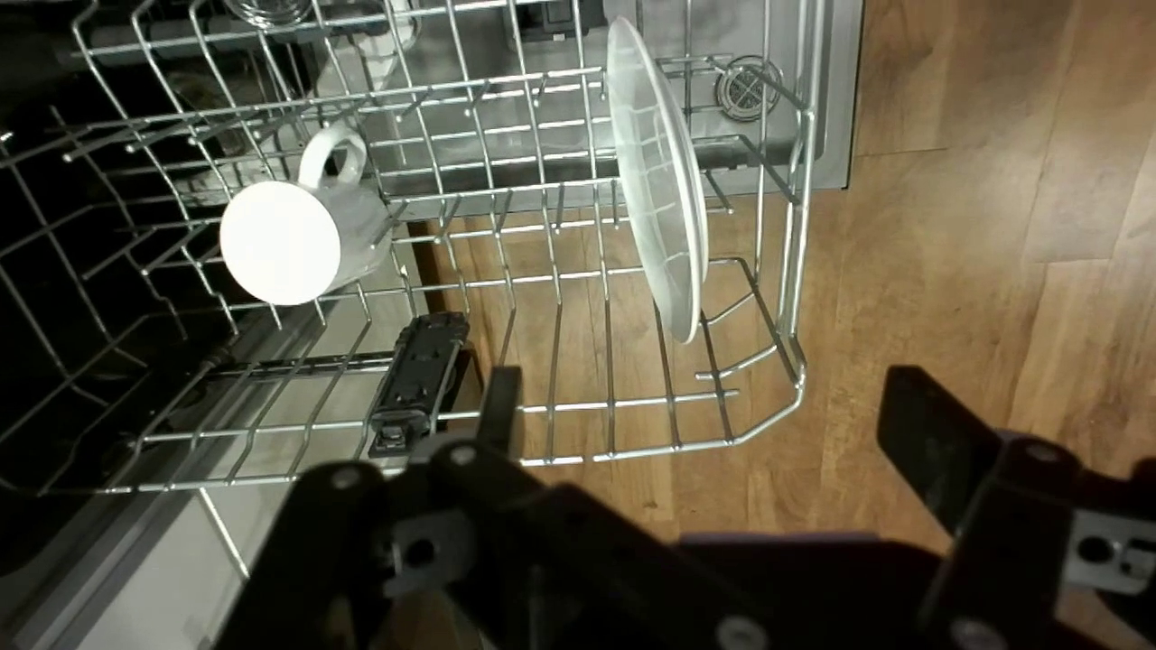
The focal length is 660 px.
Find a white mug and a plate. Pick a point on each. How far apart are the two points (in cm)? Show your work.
White mug: at (279, 243), depth: about 43.5 cm
Plate: at (654, 181), depth: about 45.8 cm
Offset in the image plane: about 25.3 cm
Depth offset = 45.8 - 43.5 = 2.3 cm
Distance = sqrt(offset in the image plane^2 + depth offset^2) = sqrt(25.3^2 + 2.3^2) = 25.4 cm
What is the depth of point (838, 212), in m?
1.12
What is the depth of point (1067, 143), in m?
1.04
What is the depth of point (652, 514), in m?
1.49
